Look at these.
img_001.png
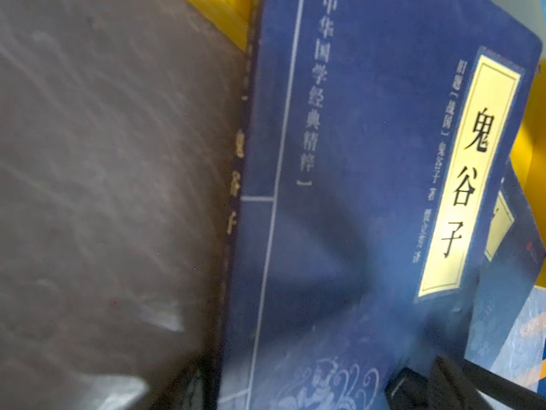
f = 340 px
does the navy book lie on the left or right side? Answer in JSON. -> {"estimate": "right"}
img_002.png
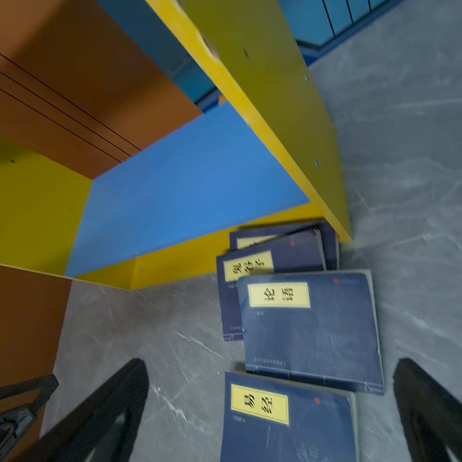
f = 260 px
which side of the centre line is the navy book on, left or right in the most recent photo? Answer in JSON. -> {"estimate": "right"}
